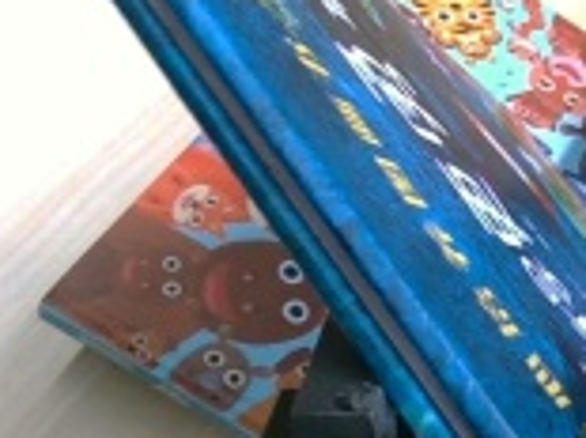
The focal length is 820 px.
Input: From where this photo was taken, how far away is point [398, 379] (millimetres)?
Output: 76
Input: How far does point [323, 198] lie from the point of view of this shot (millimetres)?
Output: 81
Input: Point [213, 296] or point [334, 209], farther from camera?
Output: point [213, 296]
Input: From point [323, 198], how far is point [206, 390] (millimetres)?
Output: 208
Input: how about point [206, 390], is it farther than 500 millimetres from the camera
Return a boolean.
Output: false
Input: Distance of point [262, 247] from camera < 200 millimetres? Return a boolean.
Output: false
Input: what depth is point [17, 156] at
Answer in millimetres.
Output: 351
